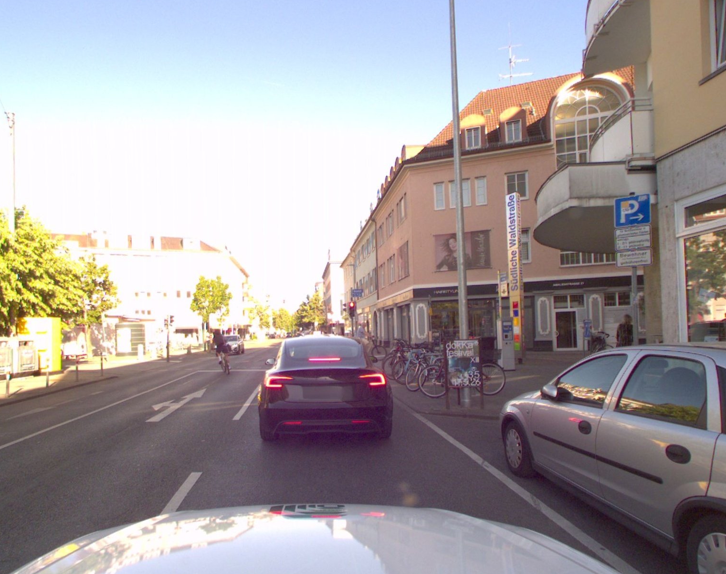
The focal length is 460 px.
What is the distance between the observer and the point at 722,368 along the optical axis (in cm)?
279

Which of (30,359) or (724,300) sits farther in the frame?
(30,359)

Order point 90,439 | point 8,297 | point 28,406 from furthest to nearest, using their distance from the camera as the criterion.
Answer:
point 8,297
point 28,406
point 90,439

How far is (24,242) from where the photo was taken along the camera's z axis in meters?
18.1

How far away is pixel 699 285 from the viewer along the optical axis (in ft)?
29.7

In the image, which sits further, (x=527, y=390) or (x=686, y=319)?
(x=686, y=319)

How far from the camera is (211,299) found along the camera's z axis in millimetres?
42383

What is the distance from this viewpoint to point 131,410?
8857 mm

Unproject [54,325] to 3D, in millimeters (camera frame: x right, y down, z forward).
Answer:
(-13331, 1630, 18192)

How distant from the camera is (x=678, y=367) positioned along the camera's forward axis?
3.12 metres

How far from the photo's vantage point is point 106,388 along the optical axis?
44.2ft

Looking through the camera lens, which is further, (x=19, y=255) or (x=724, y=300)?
(x=19, y=255)

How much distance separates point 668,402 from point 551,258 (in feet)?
81.2

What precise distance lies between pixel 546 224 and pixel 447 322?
22708 millimetres

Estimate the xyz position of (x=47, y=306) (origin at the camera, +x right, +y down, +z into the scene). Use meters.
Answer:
(-14.31, 0.83, 19.15)

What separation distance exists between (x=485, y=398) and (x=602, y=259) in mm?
19424

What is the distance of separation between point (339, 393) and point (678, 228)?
7106mm

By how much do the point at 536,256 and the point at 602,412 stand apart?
24497mm

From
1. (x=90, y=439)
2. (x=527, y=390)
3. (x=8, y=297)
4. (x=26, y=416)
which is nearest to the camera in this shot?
(x=527, y=390)

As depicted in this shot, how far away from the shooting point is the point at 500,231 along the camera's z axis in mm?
27327

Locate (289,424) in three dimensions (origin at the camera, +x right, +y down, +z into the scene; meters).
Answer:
(-0.96, 1.71, 5.60)

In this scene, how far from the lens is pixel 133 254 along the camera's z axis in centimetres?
7550

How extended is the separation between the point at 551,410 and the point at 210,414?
6185mm
